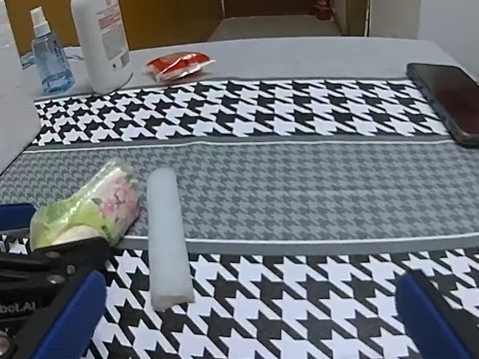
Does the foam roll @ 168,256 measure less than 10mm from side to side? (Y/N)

N

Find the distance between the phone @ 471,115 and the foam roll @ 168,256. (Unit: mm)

286mm

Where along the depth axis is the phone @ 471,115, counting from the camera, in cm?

27.6cm

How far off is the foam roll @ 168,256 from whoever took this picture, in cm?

18.6cm

